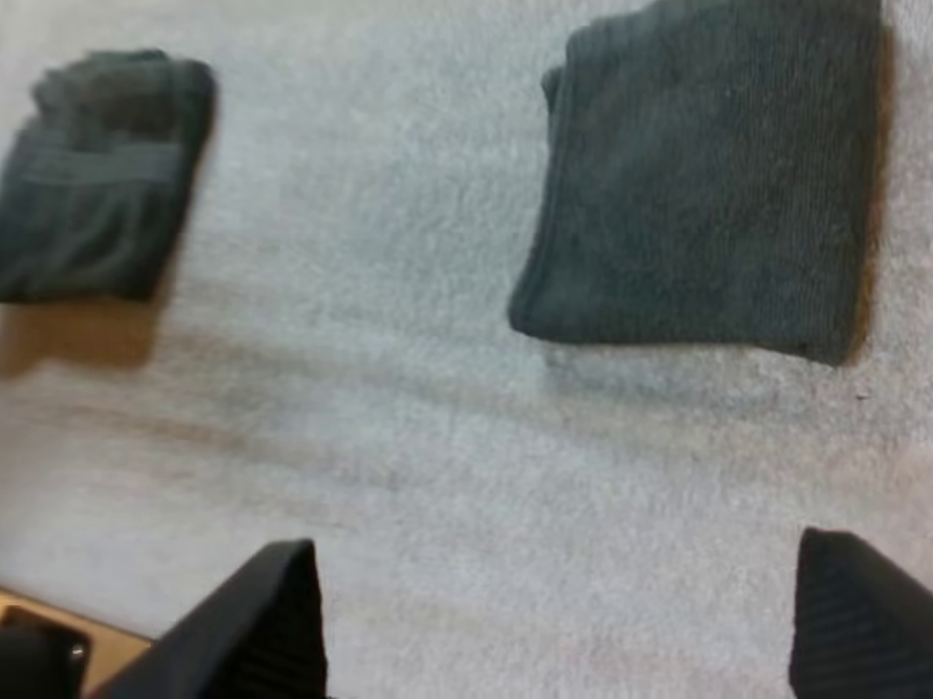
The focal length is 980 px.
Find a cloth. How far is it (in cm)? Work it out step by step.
Pixel: (86, 217)
Opposite edges: (49, 299), (151, 51)
Size in pixels = √((151 - 49)² + (299 - 51)²) = 268 px
True size ≈ 14.0 cm
Distance from the camera = focal length · true size / size in pixels = 980 · 14.0 / 268 = 51.2 cm
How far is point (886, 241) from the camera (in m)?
0.303
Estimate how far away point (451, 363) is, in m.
0.390
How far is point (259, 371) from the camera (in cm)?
45.3
